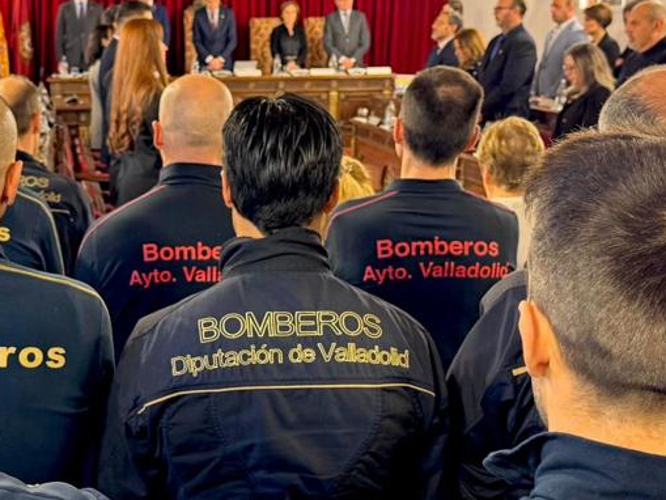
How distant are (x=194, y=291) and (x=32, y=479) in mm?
913

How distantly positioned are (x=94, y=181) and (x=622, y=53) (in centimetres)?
368

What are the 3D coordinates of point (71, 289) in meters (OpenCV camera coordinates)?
(-0.41, 0.06, 1.62)

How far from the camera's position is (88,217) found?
311cm

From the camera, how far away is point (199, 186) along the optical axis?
2.48 meters

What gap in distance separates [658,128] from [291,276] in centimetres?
90

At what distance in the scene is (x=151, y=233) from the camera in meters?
2.41

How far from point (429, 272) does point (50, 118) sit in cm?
527

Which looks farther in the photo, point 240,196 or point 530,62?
point 530,62

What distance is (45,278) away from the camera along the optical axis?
1600mm

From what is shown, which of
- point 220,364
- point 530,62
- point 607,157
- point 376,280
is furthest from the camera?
point 530,62

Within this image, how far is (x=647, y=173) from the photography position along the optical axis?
840mm

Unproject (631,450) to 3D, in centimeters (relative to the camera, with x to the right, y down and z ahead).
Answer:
(21, 15, 78)

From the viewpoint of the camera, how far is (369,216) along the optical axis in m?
2.46

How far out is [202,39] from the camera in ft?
37.2

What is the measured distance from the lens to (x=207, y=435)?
1524 millimetres

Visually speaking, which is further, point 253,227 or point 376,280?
point 376,280

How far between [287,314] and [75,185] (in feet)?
5.85

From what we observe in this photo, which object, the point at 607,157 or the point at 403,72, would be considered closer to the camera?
the point at 607,157

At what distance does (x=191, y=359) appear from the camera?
151cm

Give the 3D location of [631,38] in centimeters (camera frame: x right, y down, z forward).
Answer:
(156, -111, 565)

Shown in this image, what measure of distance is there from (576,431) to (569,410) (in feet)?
0.05

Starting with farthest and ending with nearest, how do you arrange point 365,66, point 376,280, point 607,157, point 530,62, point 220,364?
point 365,66 → point 530,62 → point 376,280 → point 220,364 → point 607,157
